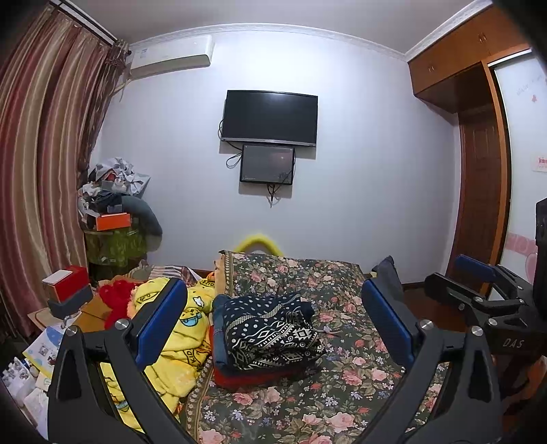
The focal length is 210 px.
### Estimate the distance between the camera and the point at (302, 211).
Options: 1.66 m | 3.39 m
1.66 m

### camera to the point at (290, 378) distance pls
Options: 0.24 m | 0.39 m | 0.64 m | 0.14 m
0.39 m

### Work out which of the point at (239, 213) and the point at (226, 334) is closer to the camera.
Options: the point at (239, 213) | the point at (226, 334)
the point at (226, 334)

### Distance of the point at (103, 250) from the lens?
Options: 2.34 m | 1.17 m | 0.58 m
1.17 m

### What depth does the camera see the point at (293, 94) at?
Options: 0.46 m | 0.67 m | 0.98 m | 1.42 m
1.42 m

